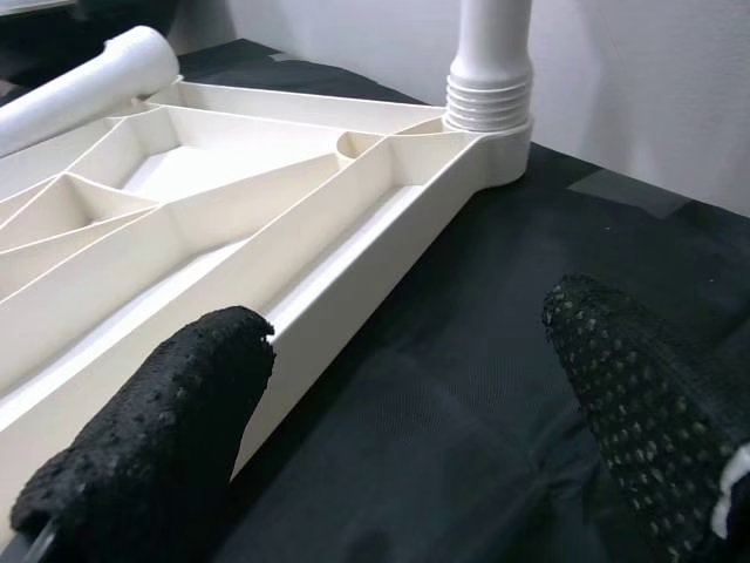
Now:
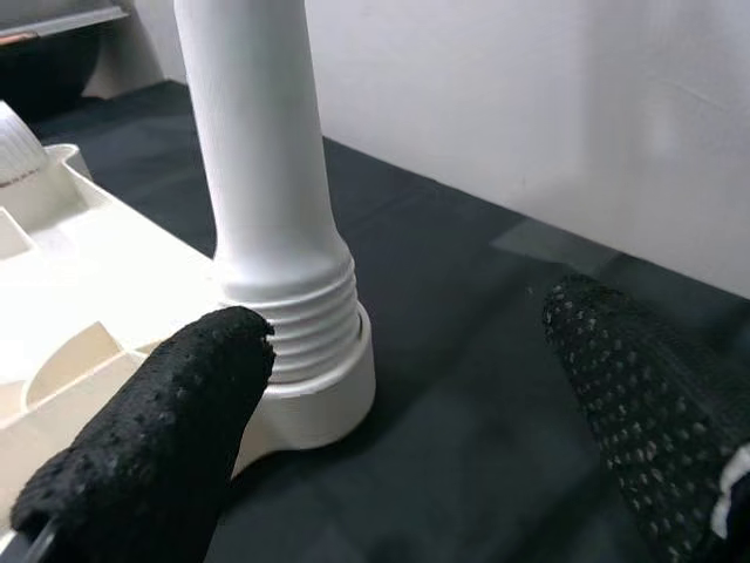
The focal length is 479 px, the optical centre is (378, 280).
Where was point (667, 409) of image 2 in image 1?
on the gripper
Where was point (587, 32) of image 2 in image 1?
out of view
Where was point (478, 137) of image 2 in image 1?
[557, 97]
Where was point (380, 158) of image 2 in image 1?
hidden
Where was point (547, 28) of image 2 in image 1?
out of view
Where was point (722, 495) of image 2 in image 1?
on the gripper
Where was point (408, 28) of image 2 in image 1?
out of view
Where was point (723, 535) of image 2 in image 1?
on the gripper
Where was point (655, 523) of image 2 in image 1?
on the gripper
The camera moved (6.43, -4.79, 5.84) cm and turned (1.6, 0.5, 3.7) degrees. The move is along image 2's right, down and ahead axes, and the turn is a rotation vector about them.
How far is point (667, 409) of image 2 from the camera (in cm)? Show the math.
In image 1: it moves with the camera, so can't triangulate
Depth ~ 6.5 cm
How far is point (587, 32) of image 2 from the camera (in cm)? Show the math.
In image 1: out of view, so can't triangulate
Depth ~ 26.5 cm
